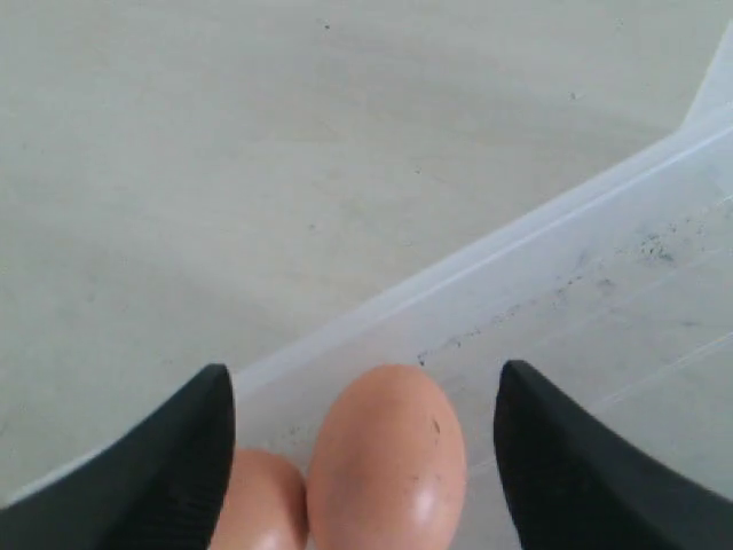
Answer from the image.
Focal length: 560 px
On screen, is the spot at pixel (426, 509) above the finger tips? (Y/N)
N
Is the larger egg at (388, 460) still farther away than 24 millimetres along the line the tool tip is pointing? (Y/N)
N
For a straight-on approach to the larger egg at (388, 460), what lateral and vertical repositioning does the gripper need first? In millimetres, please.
right 7 millimetres and down 25 millimetres
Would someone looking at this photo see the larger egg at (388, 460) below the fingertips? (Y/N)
Y
